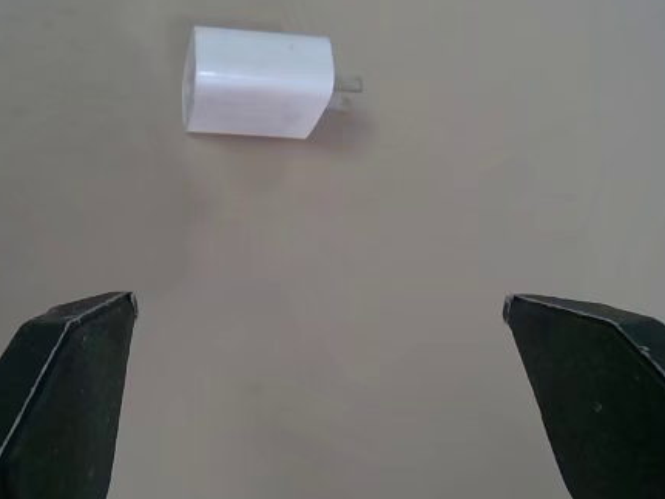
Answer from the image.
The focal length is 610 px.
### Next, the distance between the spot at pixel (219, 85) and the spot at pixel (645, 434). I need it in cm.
15.7

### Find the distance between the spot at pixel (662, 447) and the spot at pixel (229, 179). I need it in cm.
16.7

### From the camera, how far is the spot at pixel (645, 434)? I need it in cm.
7.2

